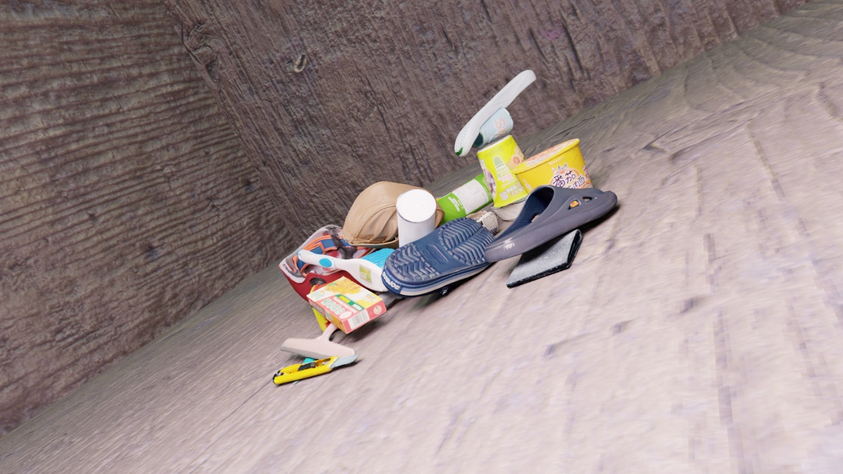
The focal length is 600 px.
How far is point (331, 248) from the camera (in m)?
1.25
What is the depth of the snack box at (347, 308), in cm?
101.9
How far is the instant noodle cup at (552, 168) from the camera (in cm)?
114.1
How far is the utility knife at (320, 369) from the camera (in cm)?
92.7
